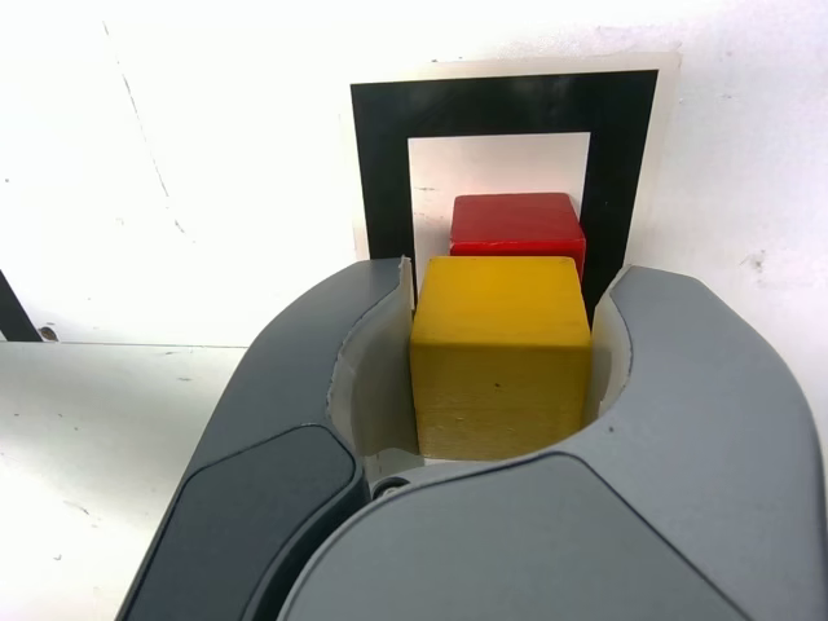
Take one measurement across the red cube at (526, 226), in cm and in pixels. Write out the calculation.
Physical size ≈ 4.3 cm
Edge pixels: (452, 215), (584, 236)
Apparent size = sqrt((584 - 452)^2 + (236 - 215)^2) = 134 px
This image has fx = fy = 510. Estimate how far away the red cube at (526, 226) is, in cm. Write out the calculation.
Depth = focal length * physical size / apparent size = 510 * 4.3 / 134 = 16.4 cm
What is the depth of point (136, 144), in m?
0.19
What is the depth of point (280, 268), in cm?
20.9
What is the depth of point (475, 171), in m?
0.18
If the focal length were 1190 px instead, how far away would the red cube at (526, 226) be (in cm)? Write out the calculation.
Depth = focal length * physical size / apparent size = 1190 * 4.3 / 134 = 38.2 cm
